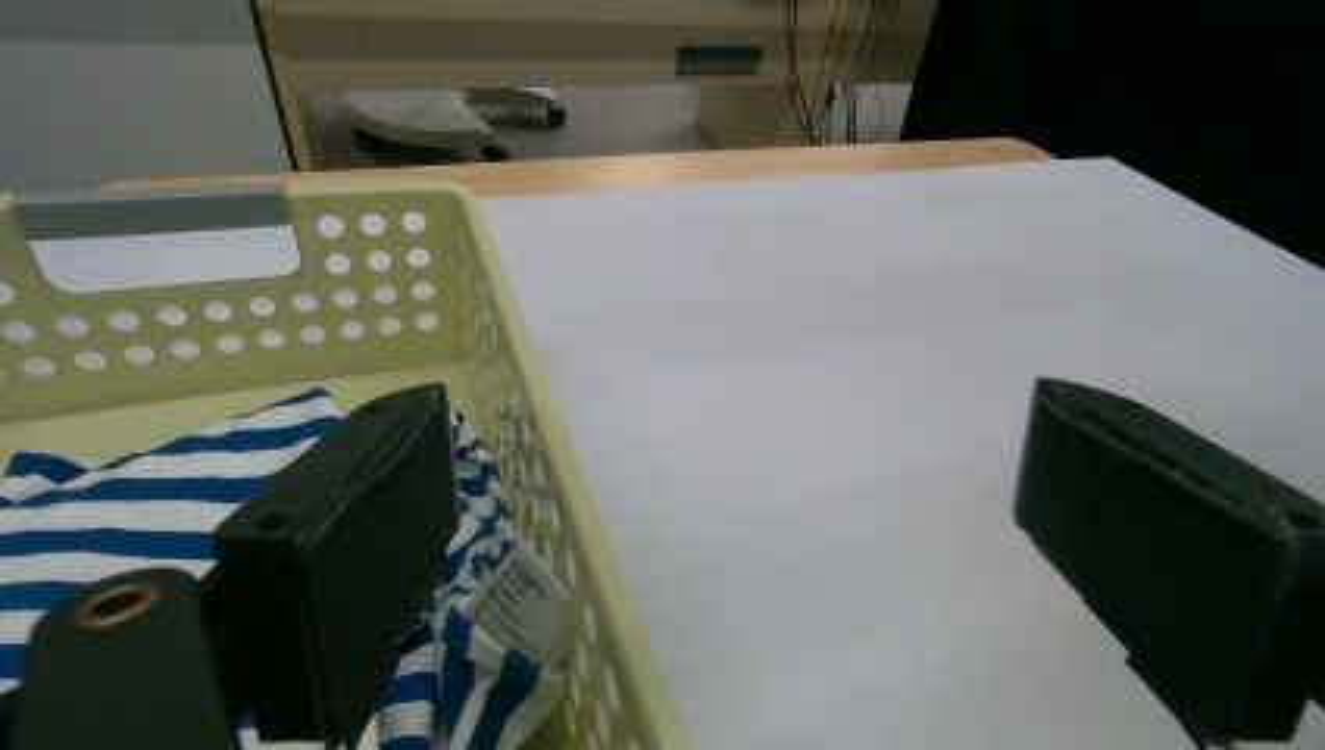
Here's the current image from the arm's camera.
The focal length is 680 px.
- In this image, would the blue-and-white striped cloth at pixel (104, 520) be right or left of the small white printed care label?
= left
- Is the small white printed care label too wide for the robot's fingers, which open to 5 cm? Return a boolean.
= False
